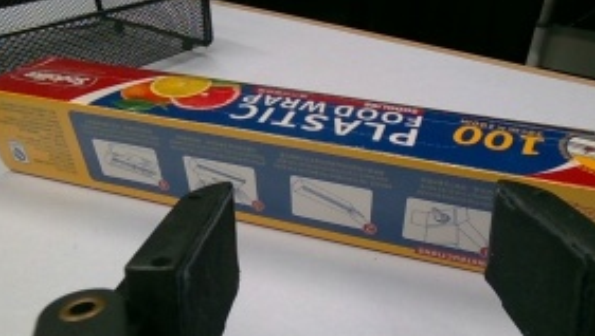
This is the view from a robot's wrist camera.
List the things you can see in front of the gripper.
plastic food wrap box, black mesh tray, white table

Guess how far point <373, 201> is from the lens. Give it in inches. Leave out the unit.
7.9

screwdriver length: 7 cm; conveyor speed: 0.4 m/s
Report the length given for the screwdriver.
The screwdriver's length is given as 7 cm.

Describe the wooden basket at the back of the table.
The basket at the back isn't wooden; it is made of black mesh.

Which of the box located at <344, 155> or point <519, 79> is the shorter distance from the camera?
box located at <344, 155>

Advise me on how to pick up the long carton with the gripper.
Grip it across its narrow width near the middle so it stays balanced, and squeeze gently to avoid crushing the cardboard.

